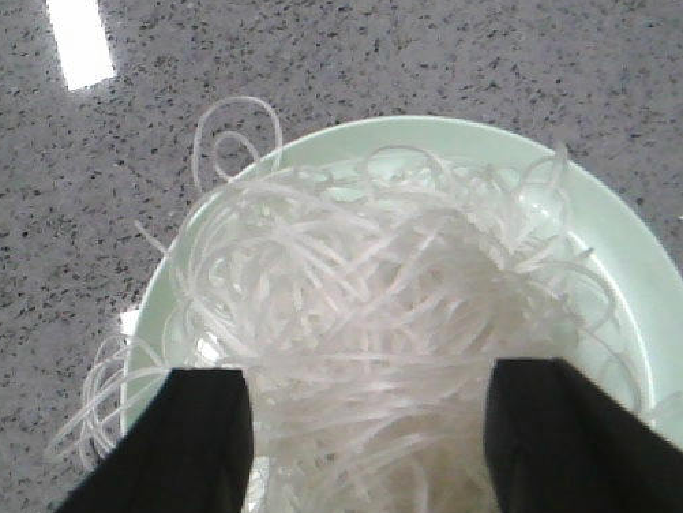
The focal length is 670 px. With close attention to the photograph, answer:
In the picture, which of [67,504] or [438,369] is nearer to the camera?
[67,504]

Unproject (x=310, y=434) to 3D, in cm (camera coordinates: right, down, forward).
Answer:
(-0.8, 4.5, 17.4)

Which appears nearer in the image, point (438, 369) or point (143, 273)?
point (438, 369)

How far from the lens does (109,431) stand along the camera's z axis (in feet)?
0.753

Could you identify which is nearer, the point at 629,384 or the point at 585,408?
the point at 585,408

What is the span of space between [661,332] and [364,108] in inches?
5.33

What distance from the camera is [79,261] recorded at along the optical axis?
0.250 metres

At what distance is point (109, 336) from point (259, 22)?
0.142 m

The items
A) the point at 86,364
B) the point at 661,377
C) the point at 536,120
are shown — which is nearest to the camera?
the point at 661,377

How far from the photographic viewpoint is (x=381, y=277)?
20.7cm

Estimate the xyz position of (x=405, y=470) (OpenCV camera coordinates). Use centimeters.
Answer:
(1.6, 5.4, 17.3)

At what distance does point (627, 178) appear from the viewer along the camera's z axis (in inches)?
9.88

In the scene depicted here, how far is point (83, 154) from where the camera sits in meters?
0.265

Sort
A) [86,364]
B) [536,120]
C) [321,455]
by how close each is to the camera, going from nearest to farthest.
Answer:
[321,455], [86,364], [536,120]

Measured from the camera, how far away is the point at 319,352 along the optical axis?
191 millimetres

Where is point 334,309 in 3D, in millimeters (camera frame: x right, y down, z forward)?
(-2, 16, 200)

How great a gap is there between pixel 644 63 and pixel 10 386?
0.267 metres

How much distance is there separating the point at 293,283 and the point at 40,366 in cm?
9.9

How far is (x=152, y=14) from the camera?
0.287m

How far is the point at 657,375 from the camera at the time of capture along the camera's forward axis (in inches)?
8.52

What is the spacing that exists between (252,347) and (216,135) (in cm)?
10.0

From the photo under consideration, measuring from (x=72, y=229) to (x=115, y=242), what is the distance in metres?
0.017

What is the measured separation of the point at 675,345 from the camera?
0.701 feet
